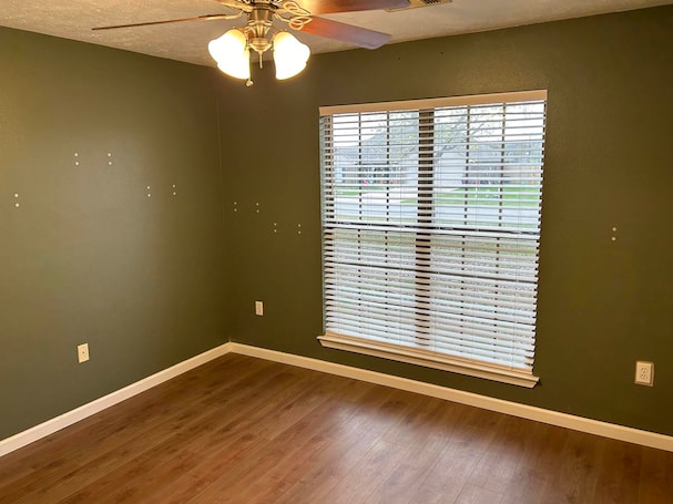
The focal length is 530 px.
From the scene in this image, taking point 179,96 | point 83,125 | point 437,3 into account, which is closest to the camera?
point 437,3

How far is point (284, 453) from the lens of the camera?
289cm

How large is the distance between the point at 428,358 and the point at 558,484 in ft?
3.65

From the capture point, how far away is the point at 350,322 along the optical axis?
3.82m

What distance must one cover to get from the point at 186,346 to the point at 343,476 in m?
1.81

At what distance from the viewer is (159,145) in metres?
3.64

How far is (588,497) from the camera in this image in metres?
2.47

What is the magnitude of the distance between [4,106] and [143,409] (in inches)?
76.6

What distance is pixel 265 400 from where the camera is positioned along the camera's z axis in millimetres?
3513

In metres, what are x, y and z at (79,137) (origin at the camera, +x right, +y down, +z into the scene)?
(-1.52, -0.68, 3.15)

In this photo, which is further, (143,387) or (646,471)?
(143,387)

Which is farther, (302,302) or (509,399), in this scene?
(302,302)

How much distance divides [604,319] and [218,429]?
2.29 metres

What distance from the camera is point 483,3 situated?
248 cm

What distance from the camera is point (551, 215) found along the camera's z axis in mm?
2979

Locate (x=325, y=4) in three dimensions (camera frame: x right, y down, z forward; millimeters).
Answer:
(-35, -772, 1651)

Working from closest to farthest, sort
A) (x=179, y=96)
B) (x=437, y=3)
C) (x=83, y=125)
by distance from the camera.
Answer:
1. (x=437, y=3)
2. (x=83, y=125)
3. (x=179, y=96)

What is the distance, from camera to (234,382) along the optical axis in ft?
12.4

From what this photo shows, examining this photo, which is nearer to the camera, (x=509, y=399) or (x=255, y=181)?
(x=509, y=399)

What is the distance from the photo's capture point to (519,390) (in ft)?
10.6

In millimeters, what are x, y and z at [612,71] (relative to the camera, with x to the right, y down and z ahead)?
(1423, -932, 2725)

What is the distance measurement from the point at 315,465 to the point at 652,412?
183cm

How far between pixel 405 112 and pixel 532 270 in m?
1.25
